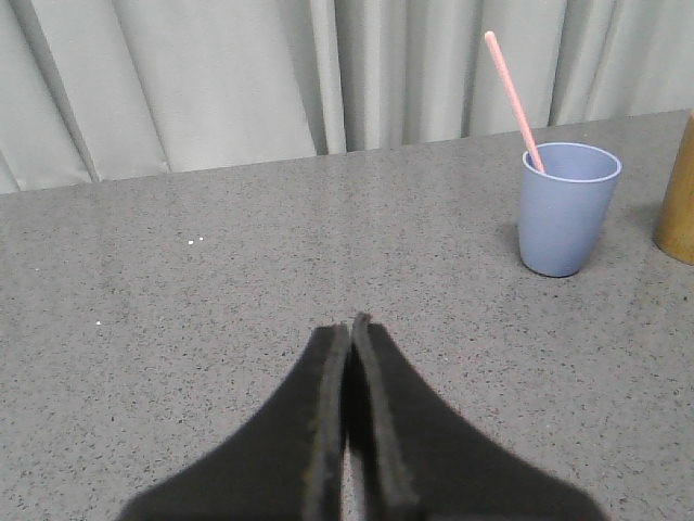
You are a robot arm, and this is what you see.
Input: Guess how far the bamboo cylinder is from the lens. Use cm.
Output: 50.8
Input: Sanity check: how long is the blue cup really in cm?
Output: 11.9
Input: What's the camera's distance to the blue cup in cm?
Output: 43.5
